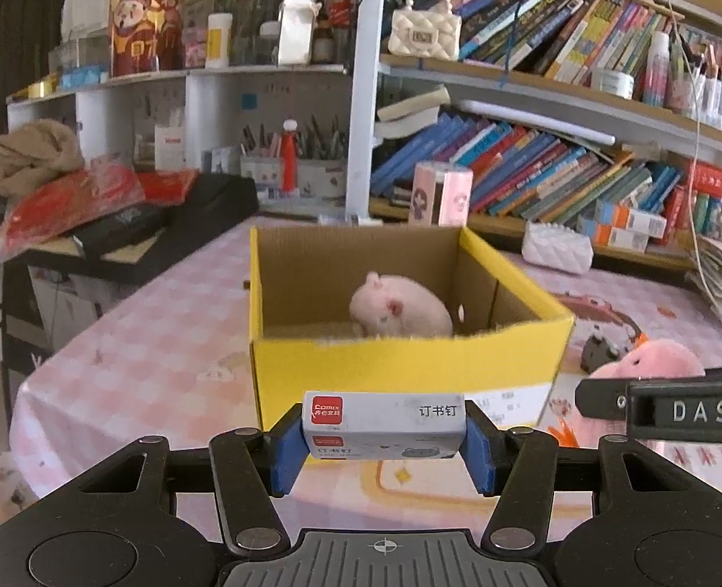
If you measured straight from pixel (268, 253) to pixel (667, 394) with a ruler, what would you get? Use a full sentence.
As the crow flies, pixel (268, 253) to pixel (667, 394) is 38.6 cm.
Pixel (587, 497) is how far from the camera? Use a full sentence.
Along the camera's viewing axis, pixel (587, 497) is 27.8 cm out.
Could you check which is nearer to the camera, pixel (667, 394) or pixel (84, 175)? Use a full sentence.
Comparing pixel (667, 394) and pixel (84, 175), the smaller distance from the camera belongs to pixel (667, 394).
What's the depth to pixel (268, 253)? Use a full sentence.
Pixel (268, 253) is at a depth of 44.1 cm.
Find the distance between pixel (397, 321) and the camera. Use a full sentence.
The camera is separated from pixel (397, 321) by 37.5 cm.
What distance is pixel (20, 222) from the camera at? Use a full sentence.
Seen from the camera, pixel (20, 222) lies at a depth of 68.2 cm.
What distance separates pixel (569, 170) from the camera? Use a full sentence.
Relative to the camera, pixel (569, 170) sits at a depth of 74.8 cm.
